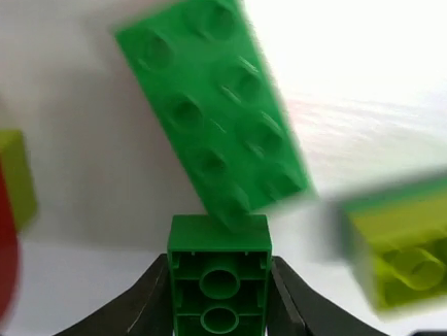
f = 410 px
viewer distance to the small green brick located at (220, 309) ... 0.135 metres.
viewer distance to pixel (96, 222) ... 0.149 metres.
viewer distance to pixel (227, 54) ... 0.102 metres.
